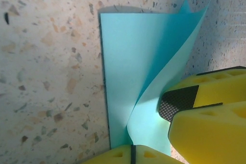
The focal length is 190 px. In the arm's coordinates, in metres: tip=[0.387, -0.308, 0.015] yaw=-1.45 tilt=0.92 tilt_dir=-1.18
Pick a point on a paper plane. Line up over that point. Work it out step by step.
Paper plane: at (126, 67)
Spot straight below the gripper: (133, 155)
Gap right in the picture ≈ -0.001 m
Gap up in the picture ≈ 0.043 m
Picture right, in the arm's axes = (cos(yaw), sin(yaw)) = (cos(-1.45), sin(-1.45)) = (0.121, -0.993)
Picture up, in the arm's axes = (-sin(yaw), cos(yaw)) = (0.993, 0.121)
Move = gap right × picture right + gap up × picture up = -0.001 × (0.121, -0.993) + 0.043 × (0.993, 0.121) = (0.043, 0.006) m
Goal = tip + move = (0.387, -0.308) + (0.043, 0.006) = (0.430, -0.302) m
Length of the move = √(0.043² + 0.006²) = 0.043 m
Lined up to begin with (within 0.02 m)? 0.043 ≥ 0.02, so no
